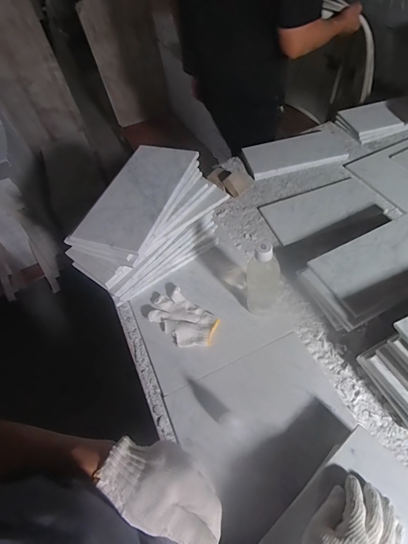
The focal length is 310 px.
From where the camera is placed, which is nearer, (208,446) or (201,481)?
(201,481)

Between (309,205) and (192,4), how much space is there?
0.751 metres

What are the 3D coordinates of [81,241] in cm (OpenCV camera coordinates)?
(-23.7, -5.9, 59.6)

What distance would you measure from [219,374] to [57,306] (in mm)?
1470

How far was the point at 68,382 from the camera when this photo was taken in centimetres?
197.3

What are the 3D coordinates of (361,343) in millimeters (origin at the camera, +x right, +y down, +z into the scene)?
(320, 145, 629)

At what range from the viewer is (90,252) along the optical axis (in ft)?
2.022

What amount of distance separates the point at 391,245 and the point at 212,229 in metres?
0.410

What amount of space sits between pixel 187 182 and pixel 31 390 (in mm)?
1807

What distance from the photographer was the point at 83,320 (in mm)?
1903

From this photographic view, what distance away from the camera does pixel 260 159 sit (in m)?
1.018

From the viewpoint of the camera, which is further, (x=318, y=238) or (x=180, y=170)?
(x=318, y=238)

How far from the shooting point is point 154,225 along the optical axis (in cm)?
59.3

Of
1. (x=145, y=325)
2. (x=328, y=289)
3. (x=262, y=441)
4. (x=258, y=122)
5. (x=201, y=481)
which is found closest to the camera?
(x=201, y=481)

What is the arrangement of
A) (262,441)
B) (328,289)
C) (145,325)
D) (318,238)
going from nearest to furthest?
(262,441) → (328,289) → (145,325) → (318,238)

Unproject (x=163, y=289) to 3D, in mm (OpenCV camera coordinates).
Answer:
(-100, 44, 767)

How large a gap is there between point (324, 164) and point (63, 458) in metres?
0.995

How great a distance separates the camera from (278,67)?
1048 mm

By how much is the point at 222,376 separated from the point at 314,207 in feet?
1.708

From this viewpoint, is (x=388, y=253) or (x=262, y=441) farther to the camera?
(x=388, y=253)

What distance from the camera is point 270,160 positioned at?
1.014 metres

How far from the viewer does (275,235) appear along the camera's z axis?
2.701 ft

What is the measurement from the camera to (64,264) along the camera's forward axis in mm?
1672
